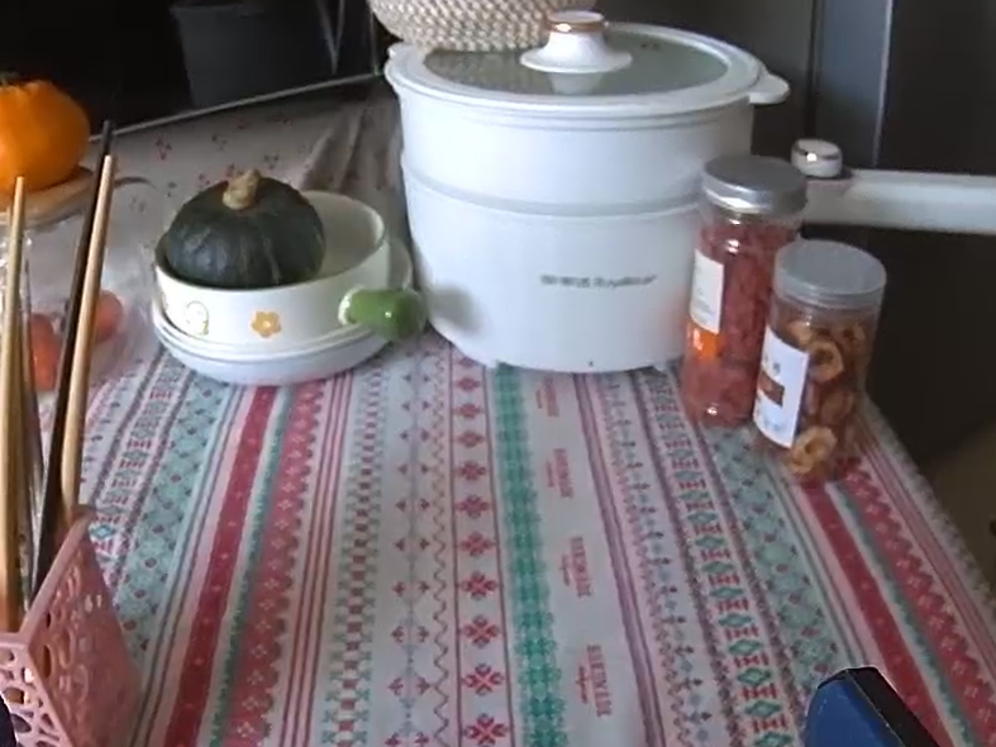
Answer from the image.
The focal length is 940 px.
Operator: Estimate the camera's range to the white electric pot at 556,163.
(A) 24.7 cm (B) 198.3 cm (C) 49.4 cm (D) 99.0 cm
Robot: C
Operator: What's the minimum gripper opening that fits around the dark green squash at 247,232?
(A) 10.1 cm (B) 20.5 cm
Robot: A
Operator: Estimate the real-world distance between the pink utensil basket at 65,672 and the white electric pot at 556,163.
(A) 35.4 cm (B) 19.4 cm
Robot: A
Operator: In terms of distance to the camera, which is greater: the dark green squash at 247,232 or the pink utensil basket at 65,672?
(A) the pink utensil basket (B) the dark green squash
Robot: B
